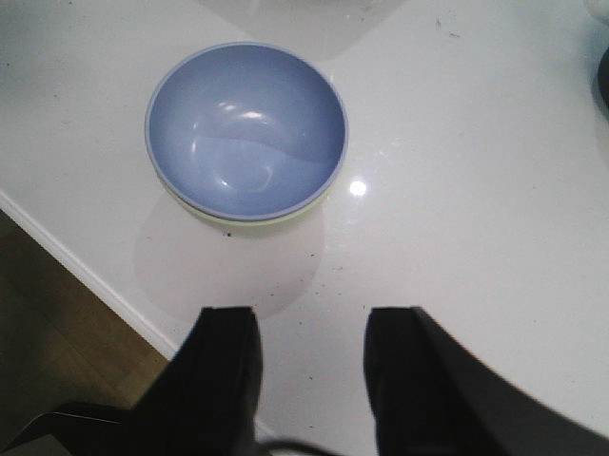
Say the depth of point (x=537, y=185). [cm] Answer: about 39.0 centimeters
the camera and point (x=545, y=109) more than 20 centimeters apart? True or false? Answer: true
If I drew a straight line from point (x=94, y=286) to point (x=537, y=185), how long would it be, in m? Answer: about 0.354 meters
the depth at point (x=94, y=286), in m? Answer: about 0.336 meters
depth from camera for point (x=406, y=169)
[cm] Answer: about 39.3 centimeters
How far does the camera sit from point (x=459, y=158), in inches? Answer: about 15.8 inches
